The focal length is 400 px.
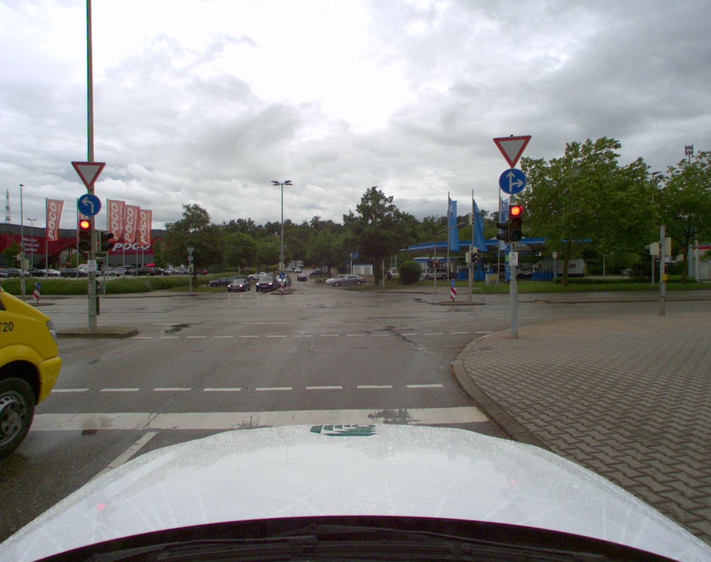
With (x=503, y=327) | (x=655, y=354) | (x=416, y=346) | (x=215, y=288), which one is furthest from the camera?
(x=215, y=288)

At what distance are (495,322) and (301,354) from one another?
766cm

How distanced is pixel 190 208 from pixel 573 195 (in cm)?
3783

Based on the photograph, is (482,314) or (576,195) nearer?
(482,314)

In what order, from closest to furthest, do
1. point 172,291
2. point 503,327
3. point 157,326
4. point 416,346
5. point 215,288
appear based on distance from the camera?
point 416,346 < point 503,327 < point 157,326 < point 172,291 < point 215,288

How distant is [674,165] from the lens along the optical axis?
38475 millimetres

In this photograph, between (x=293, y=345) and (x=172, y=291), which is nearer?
(x=293, y=345)

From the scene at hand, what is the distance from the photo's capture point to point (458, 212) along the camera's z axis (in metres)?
45.7

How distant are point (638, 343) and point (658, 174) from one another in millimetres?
37686

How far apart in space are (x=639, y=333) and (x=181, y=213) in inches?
1741

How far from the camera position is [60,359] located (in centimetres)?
401

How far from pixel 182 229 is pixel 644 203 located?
1808 inches

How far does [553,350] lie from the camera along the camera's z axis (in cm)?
763

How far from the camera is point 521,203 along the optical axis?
35534mm

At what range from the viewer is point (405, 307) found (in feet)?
64.6

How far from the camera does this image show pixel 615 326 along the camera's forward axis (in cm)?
1051

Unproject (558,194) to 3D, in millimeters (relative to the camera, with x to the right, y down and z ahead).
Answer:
(17395, -7350, 35093)

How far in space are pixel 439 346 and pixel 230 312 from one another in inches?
455

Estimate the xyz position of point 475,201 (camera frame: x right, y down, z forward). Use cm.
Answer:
(1276, -852, 4348)

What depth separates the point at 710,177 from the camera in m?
36.0

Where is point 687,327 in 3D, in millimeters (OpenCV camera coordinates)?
(8126, 1115, 10244)

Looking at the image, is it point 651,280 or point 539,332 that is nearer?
point 539,332

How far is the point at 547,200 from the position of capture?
33.7 metres
